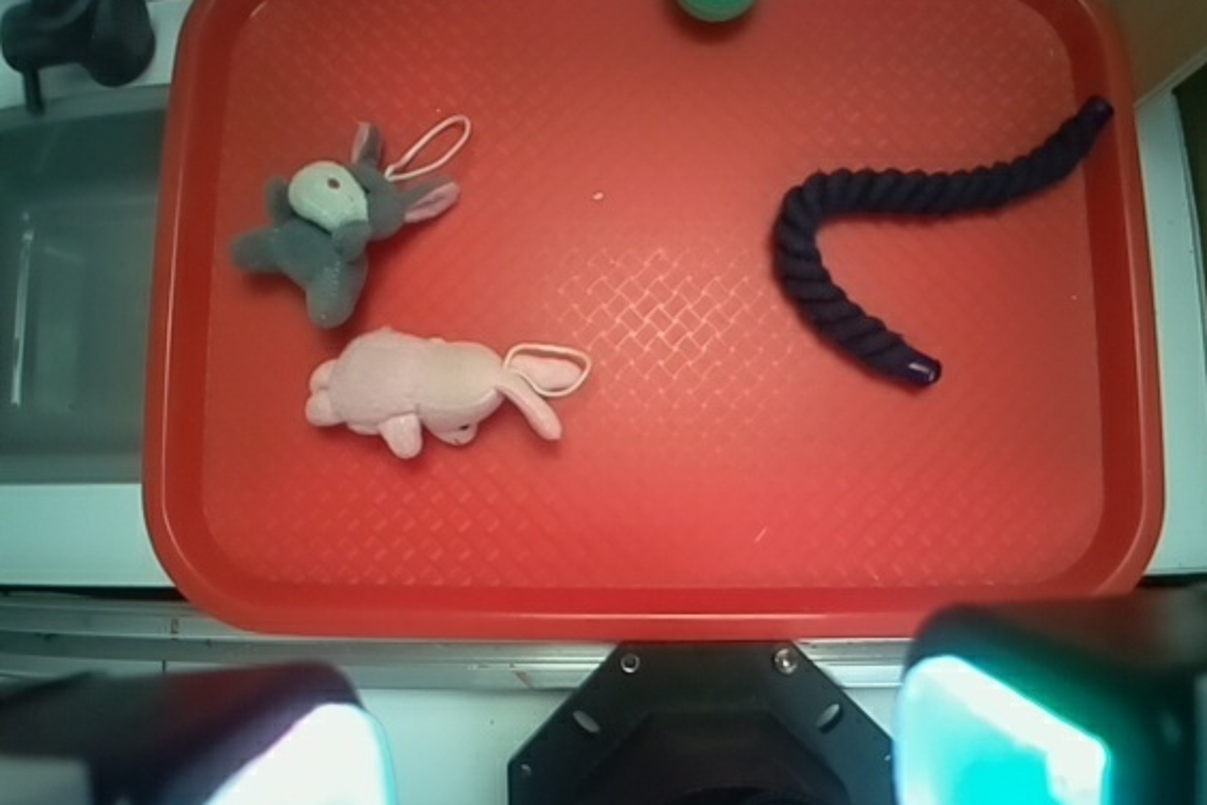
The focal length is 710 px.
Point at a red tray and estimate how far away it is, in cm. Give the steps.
Location: (1113, 260)
Opposite edges: (155, 287), (1150, 287)
Span in pixels = 1150 - 155 = 995 px
True span ≈ 40.6 cm
Depth = focal length · true span / span in pixels = 710 · 40.6 / 995 = 29.0 cm
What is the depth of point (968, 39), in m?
0.30
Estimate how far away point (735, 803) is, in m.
0.20
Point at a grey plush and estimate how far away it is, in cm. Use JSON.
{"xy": [324, 225], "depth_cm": 25.0}
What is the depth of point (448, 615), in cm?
26.9
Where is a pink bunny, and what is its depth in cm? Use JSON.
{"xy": [420, 388], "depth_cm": 24.9}
